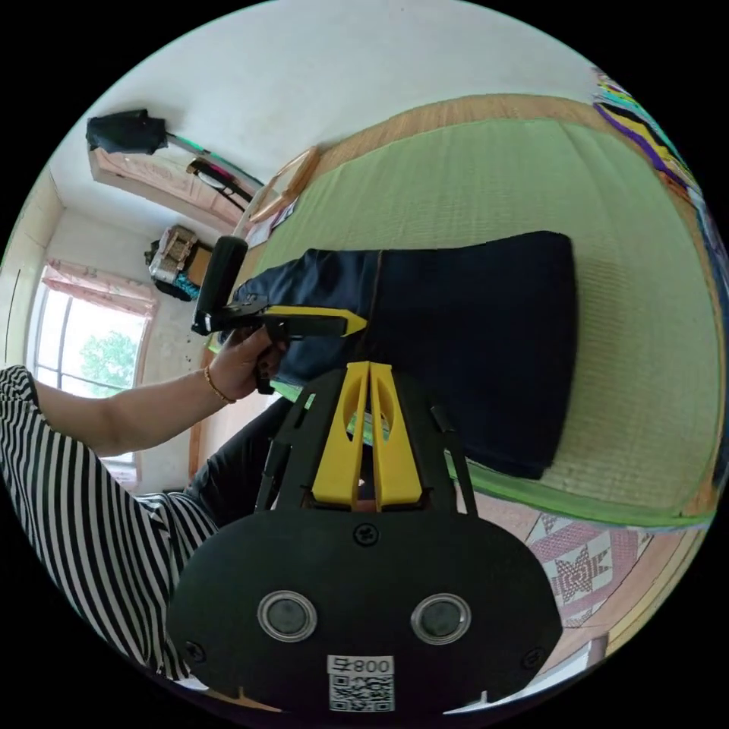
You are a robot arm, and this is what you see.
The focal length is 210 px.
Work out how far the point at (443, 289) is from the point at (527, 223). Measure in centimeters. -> About 25.6 cm, straight-line.
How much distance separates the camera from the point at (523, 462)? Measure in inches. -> The camera is 9.5 in from the point at (523, 462).
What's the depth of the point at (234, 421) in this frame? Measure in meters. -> The depth is 2.739 m.
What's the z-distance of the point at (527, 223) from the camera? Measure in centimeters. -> I'd say 30.8 cm.
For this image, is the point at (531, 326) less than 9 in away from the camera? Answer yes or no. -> no
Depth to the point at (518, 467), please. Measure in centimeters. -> I'd estimate 24.8 cm.
